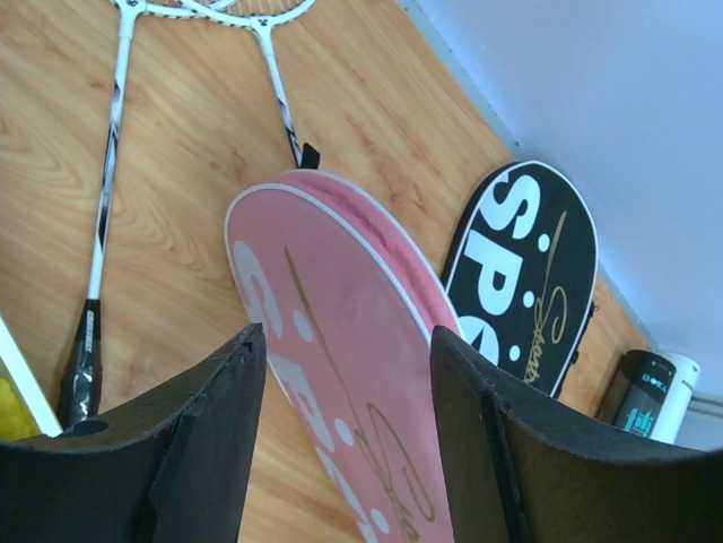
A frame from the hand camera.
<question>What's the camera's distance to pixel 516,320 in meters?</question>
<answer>0.578 m</answer>
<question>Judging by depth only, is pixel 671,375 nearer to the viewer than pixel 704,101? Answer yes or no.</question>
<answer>No</answer>
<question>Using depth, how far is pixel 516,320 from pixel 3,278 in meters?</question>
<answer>0.497 m</answer>
